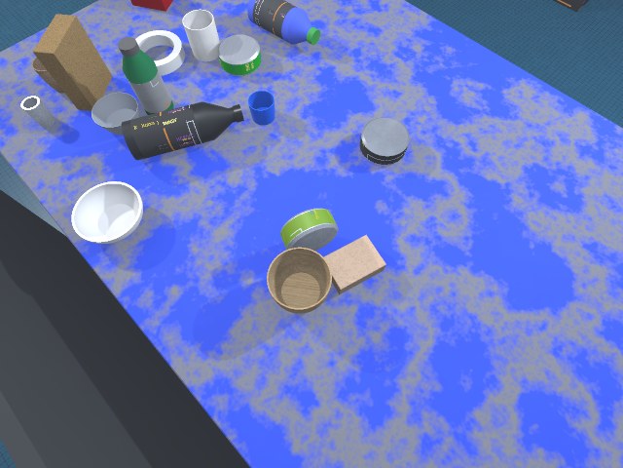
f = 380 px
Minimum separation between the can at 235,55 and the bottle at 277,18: 4 centimetres
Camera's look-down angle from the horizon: 65°
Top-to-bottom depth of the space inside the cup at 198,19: 7 centimetres
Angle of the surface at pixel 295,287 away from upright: 90°
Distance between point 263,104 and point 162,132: 20 centimetres
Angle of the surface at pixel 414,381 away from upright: 90°
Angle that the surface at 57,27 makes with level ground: 0°
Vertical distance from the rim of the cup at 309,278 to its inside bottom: 7 centimetres
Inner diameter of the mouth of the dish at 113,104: 8 centimetres
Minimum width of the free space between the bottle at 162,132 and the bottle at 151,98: 3 centimetres
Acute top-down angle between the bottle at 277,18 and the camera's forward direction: 51°
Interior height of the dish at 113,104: 3 centimetres
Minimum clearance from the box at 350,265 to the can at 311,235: 2 centimetres
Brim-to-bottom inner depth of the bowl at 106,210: 3 centimetres
